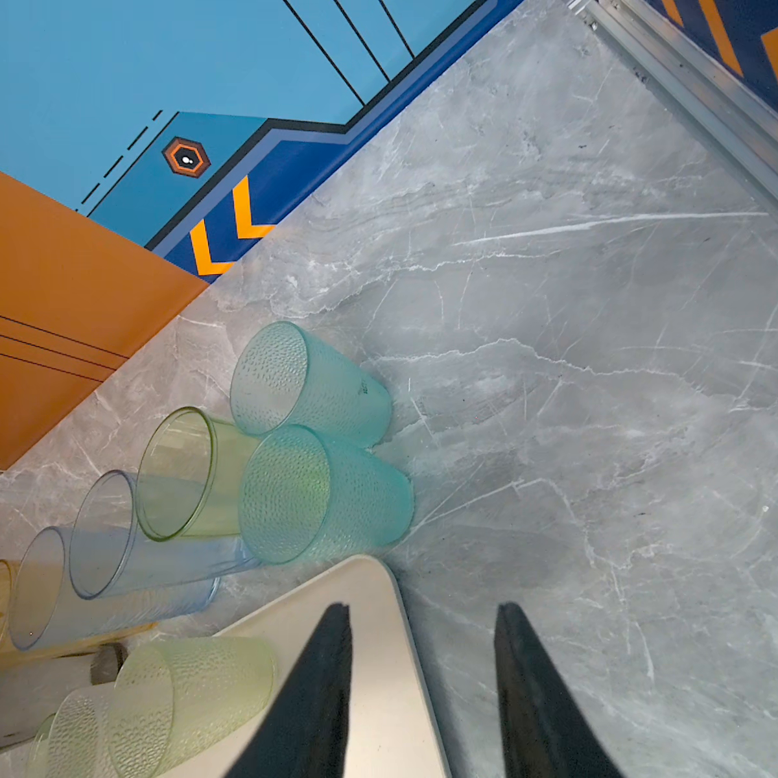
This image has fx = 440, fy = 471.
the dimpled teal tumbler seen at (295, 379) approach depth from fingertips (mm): 201
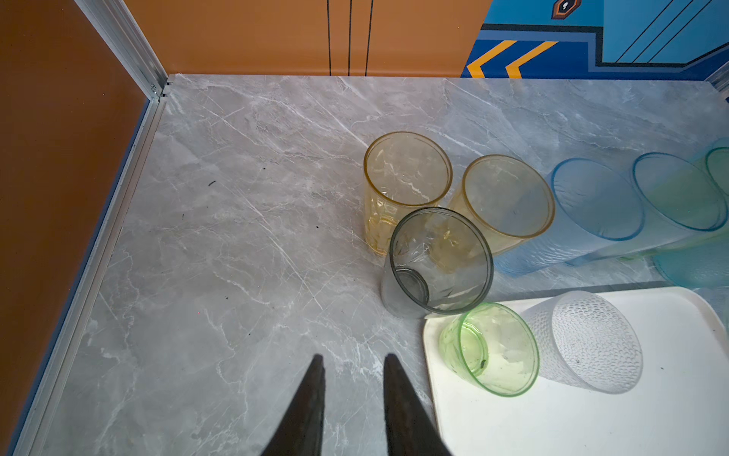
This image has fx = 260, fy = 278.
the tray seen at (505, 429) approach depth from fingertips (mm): 88
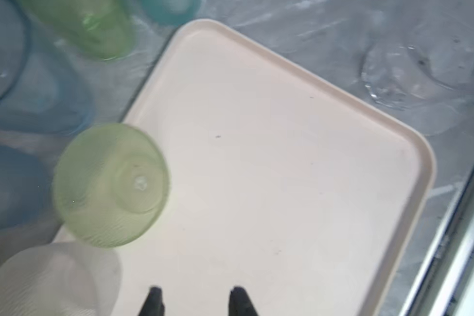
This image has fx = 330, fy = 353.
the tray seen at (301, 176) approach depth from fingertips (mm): 192
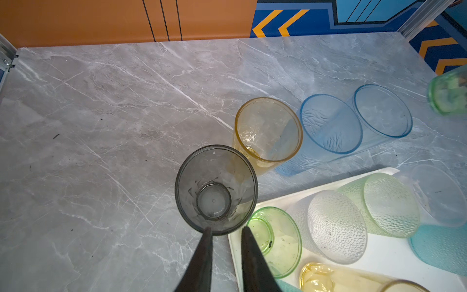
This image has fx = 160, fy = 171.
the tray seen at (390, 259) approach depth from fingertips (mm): 104
